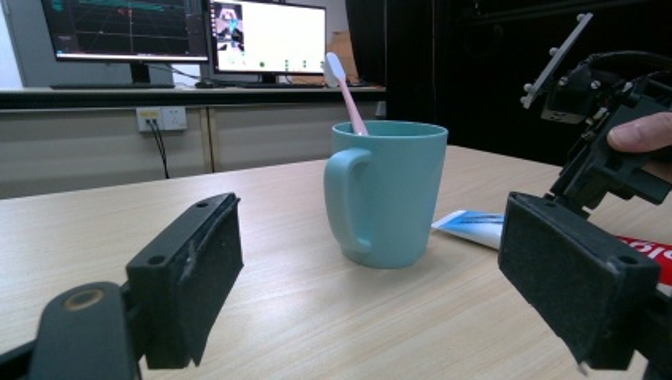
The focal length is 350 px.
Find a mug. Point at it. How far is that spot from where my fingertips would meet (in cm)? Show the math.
Where the fingertips would meet: at (365, 213), depth ≈ 11.4 cm
Mug: at (389, 190), depth ≈ 23.2 cm
Forward = object depth - fingertip depth = 23.2 - 11.4 = 11.8 cm
Right of the fingertips ≈ 2.6 cm
Down from the fingertips ≈ -0.7 cm
Total distance = √(forward² + right² + down²) = √(11.8² + 2.6² + (-0.7)²) = 12.1 cm
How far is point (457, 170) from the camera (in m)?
0.542
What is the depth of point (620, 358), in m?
0.067
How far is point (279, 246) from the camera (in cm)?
29.2
